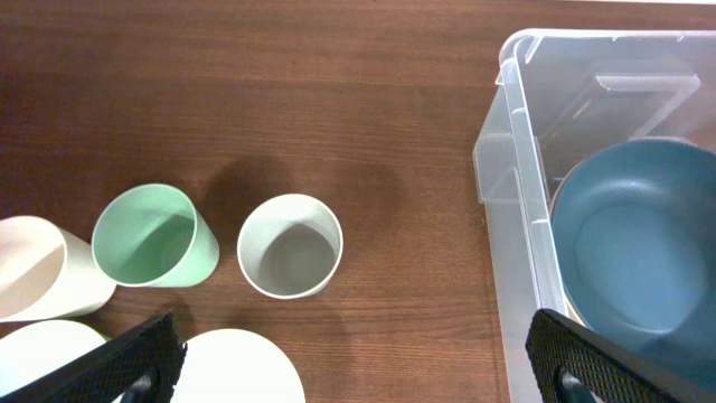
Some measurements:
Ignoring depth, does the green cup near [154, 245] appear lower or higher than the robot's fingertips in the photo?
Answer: The green cup near [154, 245] is higher in the photo.
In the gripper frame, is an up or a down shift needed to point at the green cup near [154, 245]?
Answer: The gripper should go down.
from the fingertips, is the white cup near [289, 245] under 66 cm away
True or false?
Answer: true
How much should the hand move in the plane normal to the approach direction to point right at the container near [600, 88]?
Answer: Adjust 20.5 cm right and 2.4 cm up.
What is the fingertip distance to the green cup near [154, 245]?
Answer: Around 29.8 cm, I'd say.
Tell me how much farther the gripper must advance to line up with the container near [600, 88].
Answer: 24.8 cm ahead.
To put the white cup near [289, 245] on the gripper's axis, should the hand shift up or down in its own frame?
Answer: It's down in the gripper's frame.
